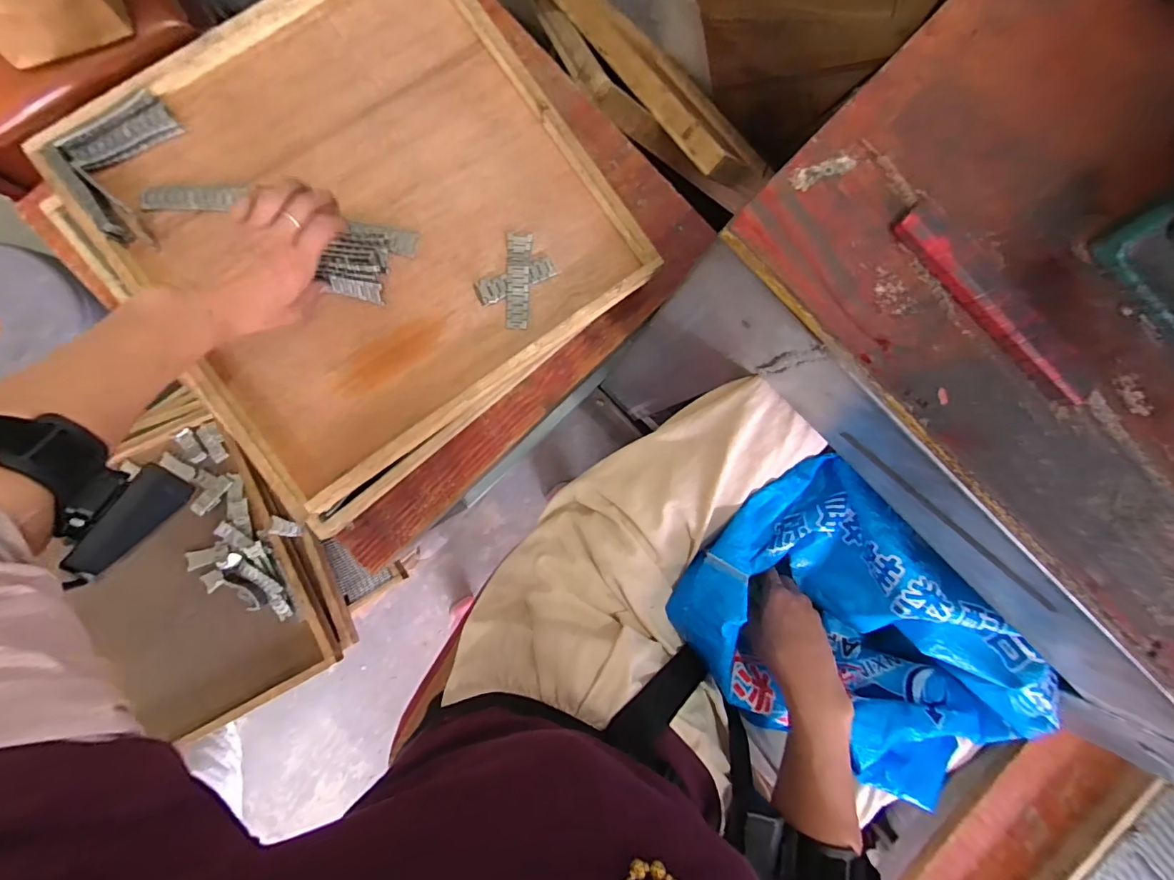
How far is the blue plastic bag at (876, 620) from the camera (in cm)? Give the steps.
Edge pixels: (772, 481), (1034, 738)
Actual size ≈ 34.6 cm
Size in pixels = √((1034 - 772)² + (738 - 481)²) = 367 px
Focal length ≈ 490 px
Depth = focal length × actual size / size in pixels = 490 × 34.6 / 367 = 46.2 cm
